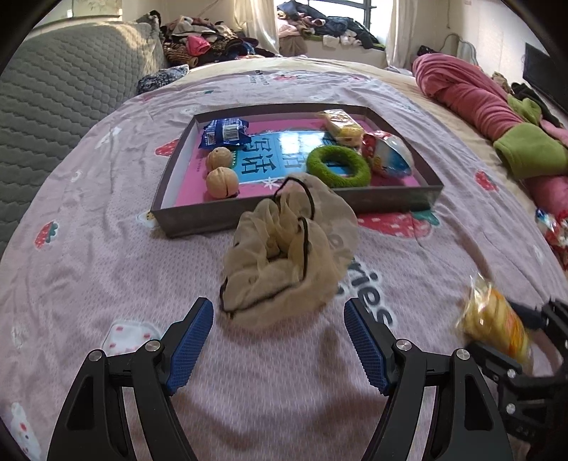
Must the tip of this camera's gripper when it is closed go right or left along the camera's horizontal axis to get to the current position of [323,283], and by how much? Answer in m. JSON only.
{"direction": "right", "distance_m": 0.024}

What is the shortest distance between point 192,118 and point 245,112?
8.7cm

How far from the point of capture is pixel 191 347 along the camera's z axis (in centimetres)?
8.4

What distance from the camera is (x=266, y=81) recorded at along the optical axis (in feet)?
1.645

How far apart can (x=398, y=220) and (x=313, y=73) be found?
706 mm

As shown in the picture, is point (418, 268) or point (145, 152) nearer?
point (418, 268)

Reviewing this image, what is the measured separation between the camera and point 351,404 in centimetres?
9.8

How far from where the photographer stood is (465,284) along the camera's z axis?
0.142 meters

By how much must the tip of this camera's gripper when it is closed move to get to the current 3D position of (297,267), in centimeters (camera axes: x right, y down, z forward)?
(1.0, -2.1, -0.8)

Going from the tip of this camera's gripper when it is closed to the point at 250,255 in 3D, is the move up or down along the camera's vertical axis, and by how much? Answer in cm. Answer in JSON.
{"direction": "up", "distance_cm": 2.7}

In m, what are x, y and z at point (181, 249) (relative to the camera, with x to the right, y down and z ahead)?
(-0.089, 0.006, 0.183)

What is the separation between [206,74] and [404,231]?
3.677 feet

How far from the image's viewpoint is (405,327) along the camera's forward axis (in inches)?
5.06

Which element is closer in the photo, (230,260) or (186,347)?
(186,347)

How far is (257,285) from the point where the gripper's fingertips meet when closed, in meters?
0.017

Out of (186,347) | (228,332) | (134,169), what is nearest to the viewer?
(186,347)

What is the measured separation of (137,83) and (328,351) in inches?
51.50

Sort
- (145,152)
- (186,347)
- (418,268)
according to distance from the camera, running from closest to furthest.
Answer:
(186,347) → (418,268) → (145,152)

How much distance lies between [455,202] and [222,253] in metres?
0.283

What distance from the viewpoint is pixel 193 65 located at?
1.083 meters

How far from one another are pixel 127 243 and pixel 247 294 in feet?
0.484

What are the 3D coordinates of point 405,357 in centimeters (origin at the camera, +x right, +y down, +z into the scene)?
(4.7, 4.3, 6.4)

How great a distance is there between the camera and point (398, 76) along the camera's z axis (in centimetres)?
90.2

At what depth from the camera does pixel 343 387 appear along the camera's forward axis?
0.351 feet

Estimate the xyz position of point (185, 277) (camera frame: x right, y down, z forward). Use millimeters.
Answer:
(-76, 28, 164)

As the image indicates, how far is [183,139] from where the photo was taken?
256mm

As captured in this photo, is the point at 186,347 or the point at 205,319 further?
the point at 205,319
